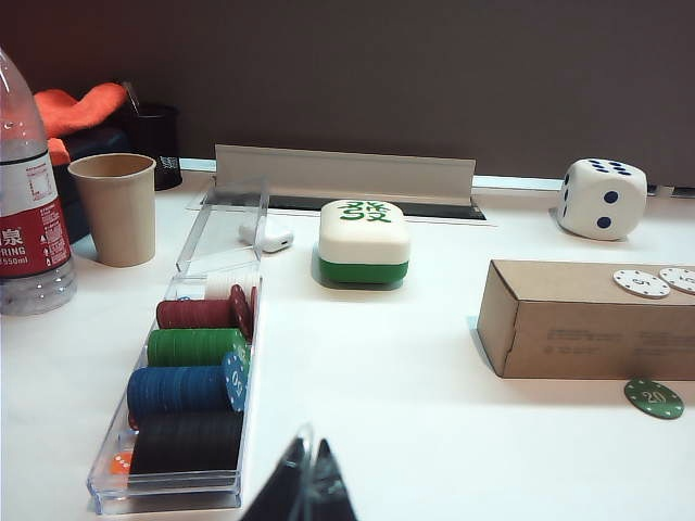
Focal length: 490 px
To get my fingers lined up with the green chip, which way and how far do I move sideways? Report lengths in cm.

right: 22.2

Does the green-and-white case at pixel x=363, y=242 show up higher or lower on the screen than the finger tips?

Higher

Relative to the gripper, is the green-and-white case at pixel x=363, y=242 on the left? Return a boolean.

False

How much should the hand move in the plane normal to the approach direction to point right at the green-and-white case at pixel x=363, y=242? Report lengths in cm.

right: 1.2; down: 12.0

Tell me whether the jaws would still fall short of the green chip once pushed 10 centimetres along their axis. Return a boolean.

True

